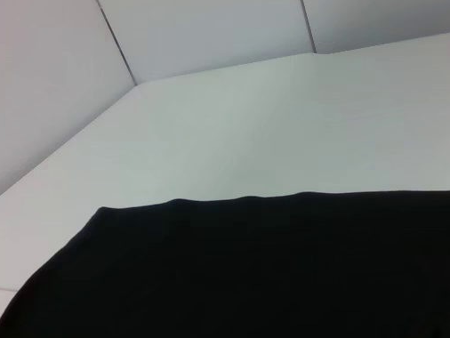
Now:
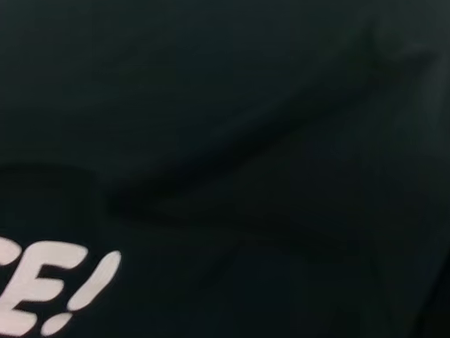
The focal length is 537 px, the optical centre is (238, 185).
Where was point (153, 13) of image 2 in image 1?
[238, 287]
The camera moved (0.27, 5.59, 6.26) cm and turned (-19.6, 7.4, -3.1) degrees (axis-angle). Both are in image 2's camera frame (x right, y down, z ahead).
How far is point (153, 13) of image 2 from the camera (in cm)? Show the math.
Match in image 1: (238, 287)
Lens distortion: small
With the camera's turn undone = (238, 287) rotated by (19.6, -7.4, 3.1) degrees = (167, 99)
Disparity in y = 99 - 13 = 86 px
Pixels from centre = 99 - 185 = -86 px
Depth = (focal length * move down - pixels from centre * move ahead) / disparity = (537 * 5.59 - (-86) * 6.26) / 86 = (3001.83 - (-538.36)) / 86 = 3540.19 / 86 = 41.2 cm
